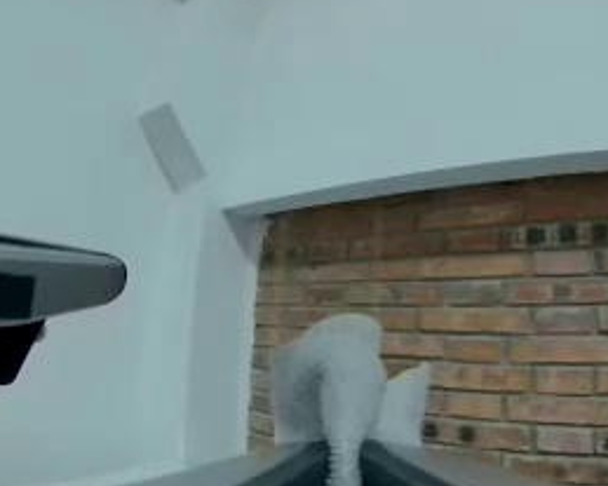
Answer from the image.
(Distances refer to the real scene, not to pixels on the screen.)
Tell me how far it is between the spot at (252, 226) and the spot at (428, 8). Say it as you would aloud. Thirty inches
Tell me how far it is between the spot at (299, 111) and the spot at (477, 205). Say it as you would aloud. Twenty inches
Tell me how far it is between the spot at (515, 203) and the spot at (172, 196). Say it as you would aloud. Thirty-five inches
Depth of the spot at (428, 8) from the viewer? Say it as you would aloud. Thirty inches
What distance separates the spot at (515, 203) from the camera? Say it as you would aloud. Twenty-seven inches
Can you tell how far the spot at (299, 111) is from the camera? Say it as you would aloud. Thirty-five inches
